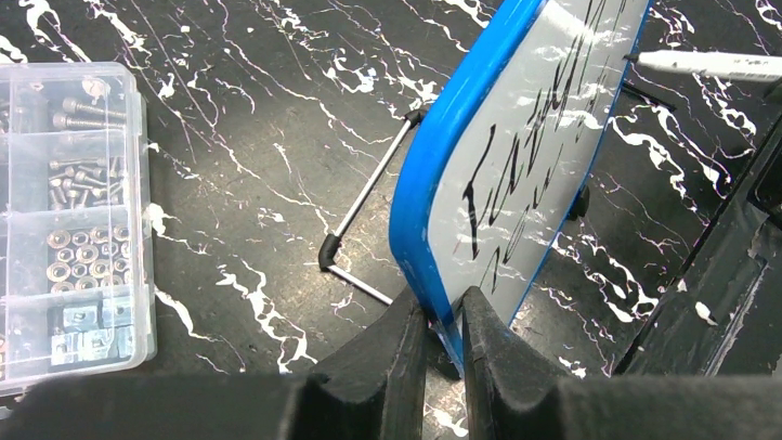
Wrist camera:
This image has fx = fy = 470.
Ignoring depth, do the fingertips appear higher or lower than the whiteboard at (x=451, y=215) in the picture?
Lower.

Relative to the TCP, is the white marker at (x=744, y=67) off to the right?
Yes.

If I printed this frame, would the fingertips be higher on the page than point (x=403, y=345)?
Yes.

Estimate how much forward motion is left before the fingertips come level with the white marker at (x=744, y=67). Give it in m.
About 0.107m.

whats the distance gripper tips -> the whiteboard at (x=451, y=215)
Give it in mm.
About 62mm.

